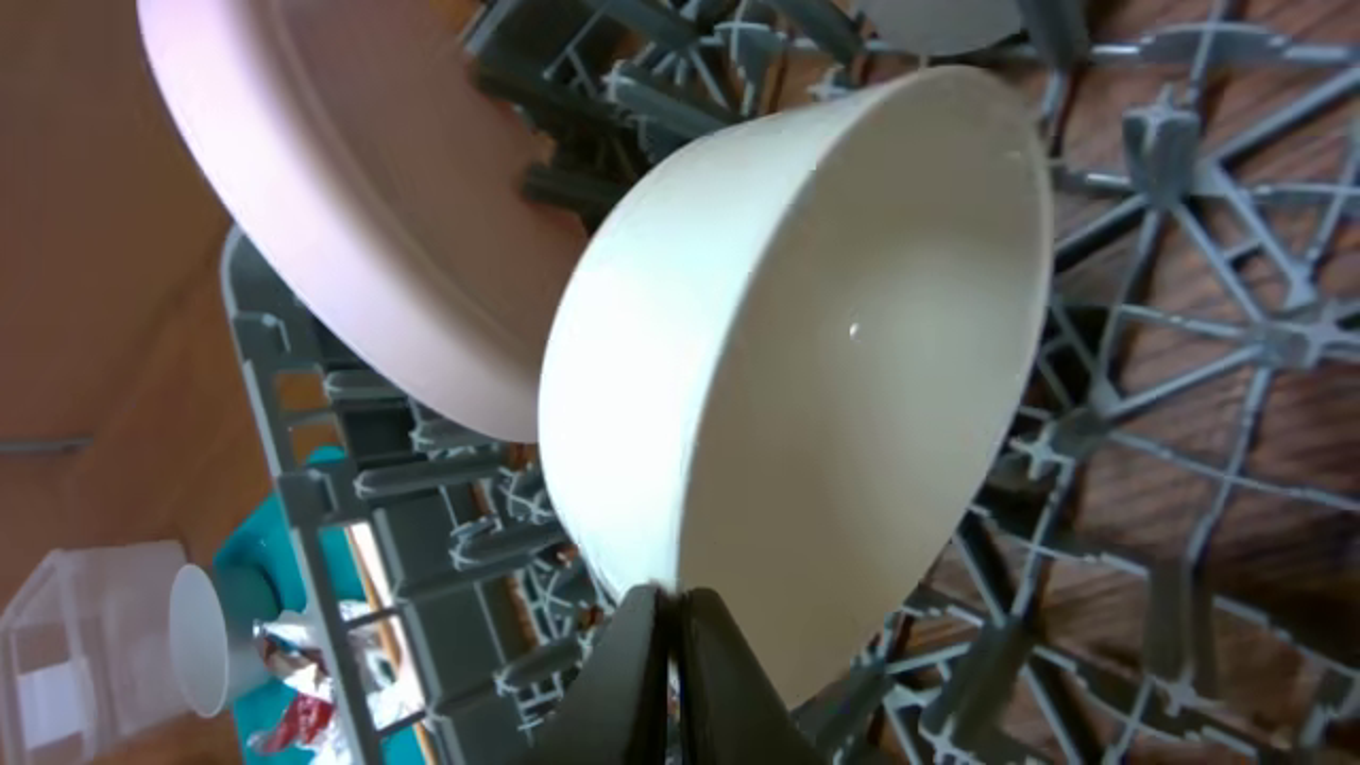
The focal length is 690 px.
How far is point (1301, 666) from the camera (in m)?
0.187
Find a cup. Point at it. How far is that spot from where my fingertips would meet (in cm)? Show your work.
Where the fingertips would meet: at (672, 632), depth ≈ 9.5 cm
Cup: at (224, 598), depth ≈ 52.3 cm
Forward = object depth − fingertip depth = 52.3 − 9.5 = 42.8 cm
Right of the fingertips ≈ -34.4 cm
Down from the fingertips ≈ 13.2 cm
Total distance = √(forward² + right² + down²) = √(42.8² + (-34.4)² + 13.2²) = 56.5 cm
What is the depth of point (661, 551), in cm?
8.7
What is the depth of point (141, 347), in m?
0.738
